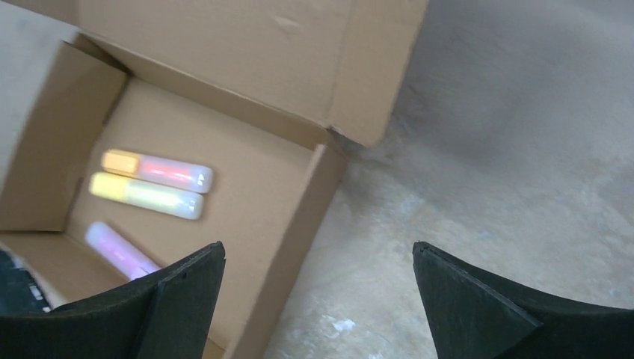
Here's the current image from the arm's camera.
Would a stick that only spans the distance from the camera to the overhanging lid be long enough to touch the purple highlighter at (104, 239) from the camera? Answer in JSON. -> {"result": "no"}
From the camera's view, which of the two is not the leftmost: the purple highlighter at (104, 239) or the overhanging lid? Answer in JSON. -> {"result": "the overhanging lid"}
Would a student be correct in claiming the camera is closer to the overhanging lid than to the yellow highlighter at (177, 202)? Answer in JSON. -> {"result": "yes"}
Is the x-value of the overhanging lid larger than that of the purple highlighter at (104, 239) in the image? Answer in JSON. -> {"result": "yes"}
Scanning the photo from top to bottom, which of the overhanging lid or the yellow highlighter at (177, 202) would you reach last? Answer in JSON. -> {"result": "the yellow highlighter"}
If you read the image row by row starting at the bottom edge, which of the yellow highlighter at (177, 202) or the overhanging lid comes up first? Answer in JSON. -> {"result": "the yellow highlighter"}
